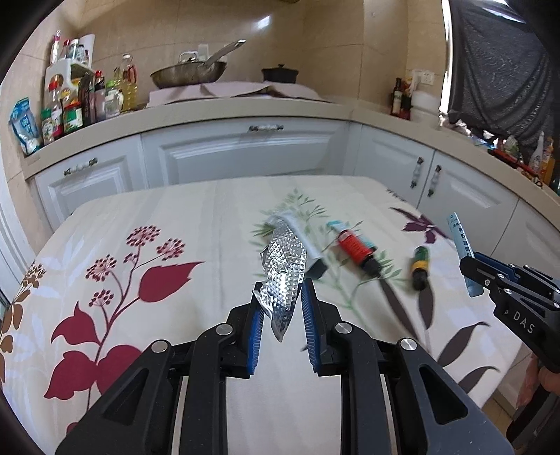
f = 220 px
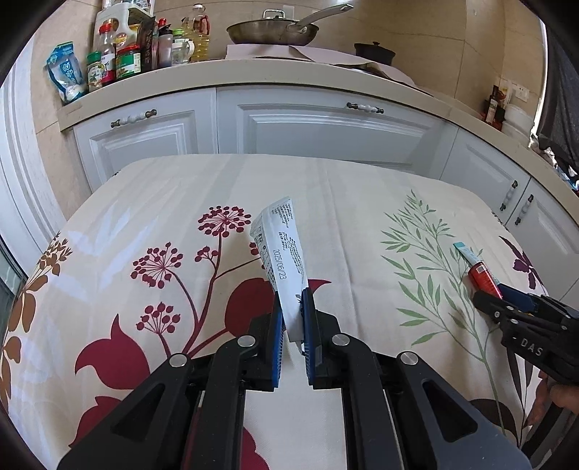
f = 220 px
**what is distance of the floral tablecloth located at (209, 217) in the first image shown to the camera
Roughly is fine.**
32 centimetres

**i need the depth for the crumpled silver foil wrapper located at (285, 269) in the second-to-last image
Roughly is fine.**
12 centimetres

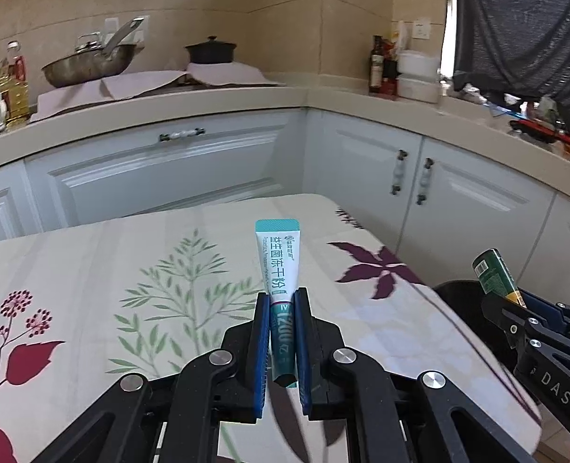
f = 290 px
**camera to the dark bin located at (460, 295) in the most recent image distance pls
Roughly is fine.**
43 centimetres

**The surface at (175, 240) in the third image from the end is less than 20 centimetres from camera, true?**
no

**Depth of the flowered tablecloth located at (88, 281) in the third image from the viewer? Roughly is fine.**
30 centimetres

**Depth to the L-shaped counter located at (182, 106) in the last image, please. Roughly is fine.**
60 centimetres

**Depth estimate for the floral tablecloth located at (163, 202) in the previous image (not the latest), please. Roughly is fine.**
24 centimetres

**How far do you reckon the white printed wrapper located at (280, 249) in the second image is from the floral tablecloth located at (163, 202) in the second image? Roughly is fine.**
21 centimetres

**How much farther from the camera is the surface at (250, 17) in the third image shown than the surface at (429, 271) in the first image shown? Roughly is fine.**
81 centimetres

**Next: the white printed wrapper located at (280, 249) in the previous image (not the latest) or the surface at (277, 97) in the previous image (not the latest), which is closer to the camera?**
the white printed wrapper located at (280, 249) in the previous image (not the latest)

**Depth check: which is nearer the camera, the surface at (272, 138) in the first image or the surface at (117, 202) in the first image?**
the surface at (117, 202) in the first image

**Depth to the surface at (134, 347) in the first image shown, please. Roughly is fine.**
14 centimetres

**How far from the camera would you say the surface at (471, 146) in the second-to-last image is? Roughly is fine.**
54 centimetres

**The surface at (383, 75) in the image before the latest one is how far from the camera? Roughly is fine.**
48 centimetres

